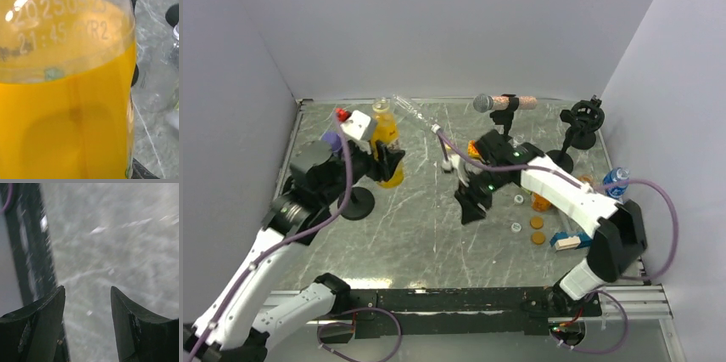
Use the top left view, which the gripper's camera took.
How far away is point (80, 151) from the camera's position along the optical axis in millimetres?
70

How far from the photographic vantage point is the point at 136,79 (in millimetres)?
655

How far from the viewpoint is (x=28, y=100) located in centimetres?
6.2

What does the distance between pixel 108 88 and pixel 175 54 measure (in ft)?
1.456

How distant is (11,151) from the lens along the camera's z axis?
0.068 metres

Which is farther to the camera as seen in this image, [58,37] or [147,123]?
[147,123]

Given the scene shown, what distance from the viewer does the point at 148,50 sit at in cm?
72.5

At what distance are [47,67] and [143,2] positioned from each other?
0.842 metres

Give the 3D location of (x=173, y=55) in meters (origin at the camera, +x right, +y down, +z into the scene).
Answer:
(0.140, -0.055, 0.487)

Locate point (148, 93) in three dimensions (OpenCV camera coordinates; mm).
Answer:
(121, 9, 593)

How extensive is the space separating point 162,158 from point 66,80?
0.514 meters

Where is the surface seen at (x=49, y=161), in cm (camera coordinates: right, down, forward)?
(-1.0, 1.8, 6.9)

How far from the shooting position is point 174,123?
0.741 feet

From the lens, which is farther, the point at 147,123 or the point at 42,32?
the point at 147,123

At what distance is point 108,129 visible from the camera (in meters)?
0.071

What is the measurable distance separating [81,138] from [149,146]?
50.6cm

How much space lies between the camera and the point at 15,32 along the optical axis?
5.9 cm

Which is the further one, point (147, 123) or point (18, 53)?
point (147, 123)

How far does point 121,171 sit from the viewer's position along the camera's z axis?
8.2 centimetres
